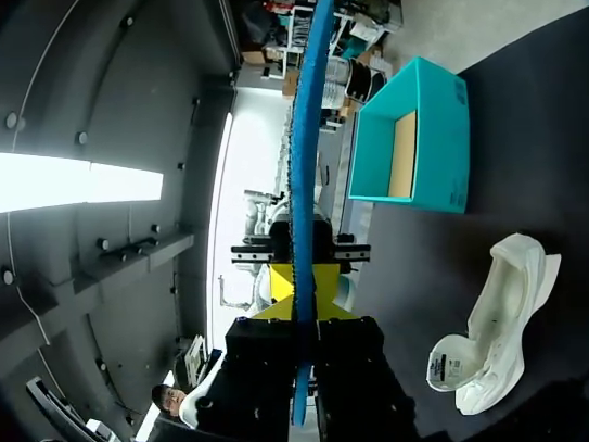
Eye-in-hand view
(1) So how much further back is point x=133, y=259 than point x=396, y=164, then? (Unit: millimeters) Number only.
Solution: 1933
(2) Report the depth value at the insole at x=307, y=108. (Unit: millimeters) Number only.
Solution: 70
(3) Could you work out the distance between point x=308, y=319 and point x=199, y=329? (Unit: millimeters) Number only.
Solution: 6236
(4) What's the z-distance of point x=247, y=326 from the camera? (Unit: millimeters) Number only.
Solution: 80
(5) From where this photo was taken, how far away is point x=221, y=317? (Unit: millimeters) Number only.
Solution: 5020
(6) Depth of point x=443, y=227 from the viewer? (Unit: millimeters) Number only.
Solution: 422
